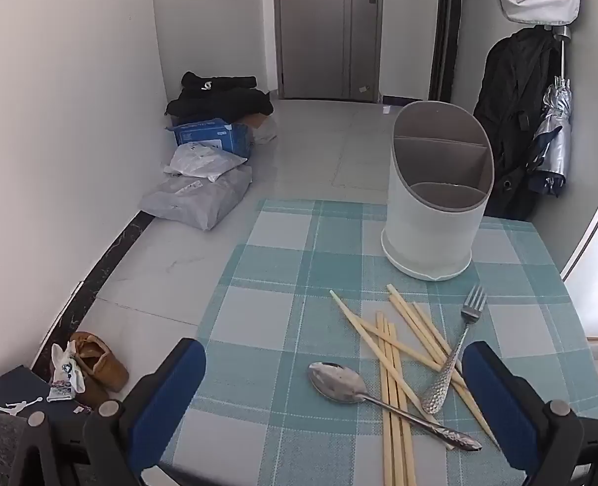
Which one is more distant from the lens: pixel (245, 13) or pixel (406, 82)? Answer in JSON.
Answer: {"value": "pixel (406, 82)"}
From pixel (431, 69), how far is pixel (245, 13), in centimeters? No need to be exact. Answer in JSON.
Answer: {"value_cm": 148}
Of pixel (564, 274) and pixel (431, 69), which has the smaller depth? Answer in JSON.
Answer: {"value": "pixel (564, 274)"}
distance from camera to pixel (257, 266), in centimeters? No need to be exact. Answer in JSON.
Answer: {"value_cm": 35}
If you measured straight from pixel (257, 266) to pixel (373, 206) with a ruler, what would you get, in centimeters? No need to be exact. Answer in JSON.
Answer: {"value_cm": 20}
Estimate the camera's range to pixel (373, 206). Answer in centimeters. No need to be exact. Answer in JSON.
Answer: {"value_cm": 44}
